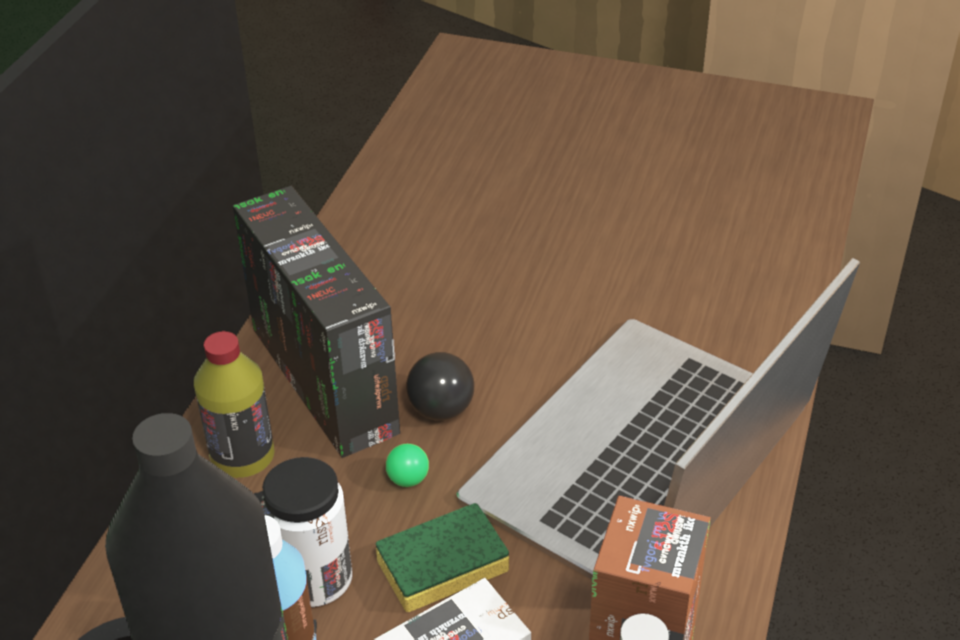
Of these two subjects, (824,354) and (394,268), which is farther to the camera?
(394,268)

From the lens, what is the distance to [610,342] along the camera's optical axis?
141.3cm

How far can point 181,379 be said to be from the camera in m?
2.07

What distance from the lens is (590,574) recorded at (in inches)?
47.16

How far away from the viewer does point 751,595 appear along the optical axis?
118.9 cm

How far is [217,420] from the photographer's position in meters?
1.25

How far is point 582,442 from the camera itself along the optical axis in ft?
4.30

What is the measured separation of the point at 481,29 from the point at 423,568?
9.124 feet

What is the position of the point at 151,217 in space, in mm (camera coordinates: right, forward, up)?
(-448, 1883, 140)

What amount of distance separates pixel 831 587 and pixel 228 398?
1.45 meters

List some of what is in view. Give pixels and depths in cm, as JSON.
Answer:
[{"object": "jar", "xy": [311, 522], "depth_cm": 111.5}, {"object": "bottle", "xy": [233, 408], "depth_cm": 123.8}]

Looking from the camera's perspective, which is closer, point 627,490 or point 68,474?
point 627,490

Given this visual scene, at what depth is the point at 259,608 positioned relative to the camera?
0.77 m

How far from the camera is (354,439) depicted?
1.31 meters

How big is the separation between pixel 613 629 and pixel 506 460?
33.5cm

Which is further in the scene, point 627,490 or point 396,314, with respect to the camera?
point 396,314

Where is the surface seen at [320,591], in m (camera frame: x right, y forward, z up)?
(-0.135, 1.168, -0.230)

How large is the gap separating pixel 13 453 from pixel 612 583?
0.97 metres
